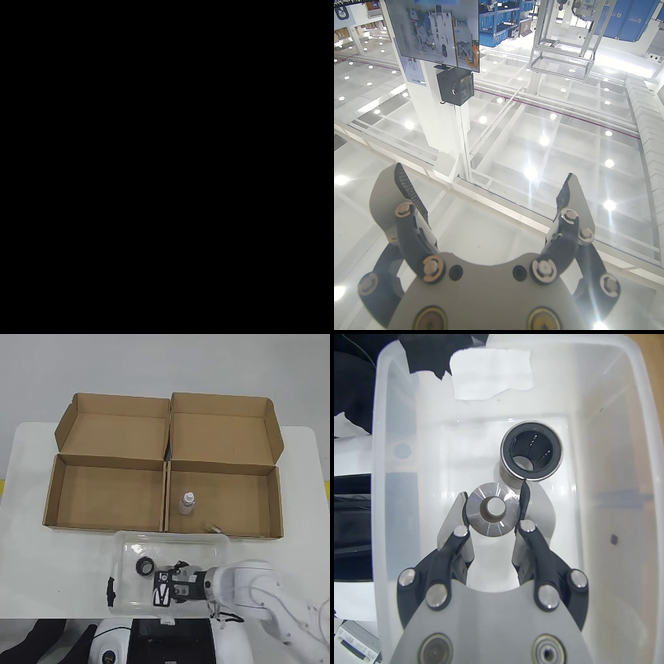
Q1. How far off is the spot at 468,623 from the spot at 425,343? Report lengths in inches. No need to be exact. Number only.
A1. 7

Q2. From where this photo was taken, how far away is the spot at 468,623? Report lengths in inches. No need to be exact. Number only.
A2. 2

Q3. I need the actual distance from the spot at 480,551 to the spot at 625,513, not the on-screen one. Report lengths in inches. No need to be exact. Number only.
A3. 6

